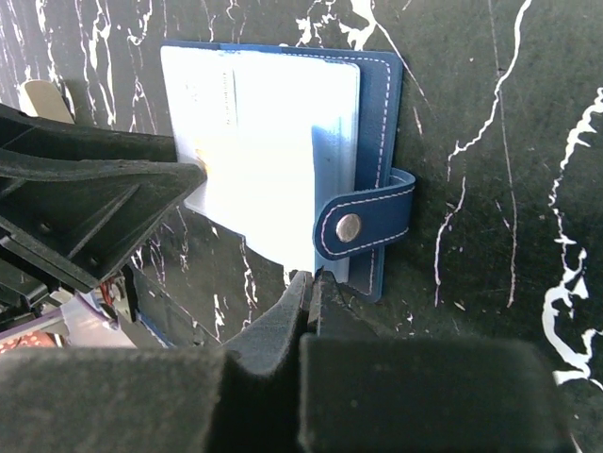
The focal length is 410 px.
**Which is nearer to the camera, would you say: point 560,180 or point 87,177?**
Point 560,180

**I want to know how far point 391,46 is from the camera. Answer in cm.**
Roughly 14.2 cm

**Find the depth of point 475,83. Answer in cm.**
Roughly 12.4 cm

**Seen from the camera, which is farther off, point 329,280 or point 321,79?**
Point 321,79

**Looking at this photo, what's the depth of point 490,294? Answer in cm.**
Roughly 14.1 cm

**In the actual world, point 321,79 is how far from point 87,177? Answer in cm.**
Roughly 12.1 cm

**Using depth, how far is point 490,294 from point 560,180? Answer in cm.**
Roughly 4.7 cm

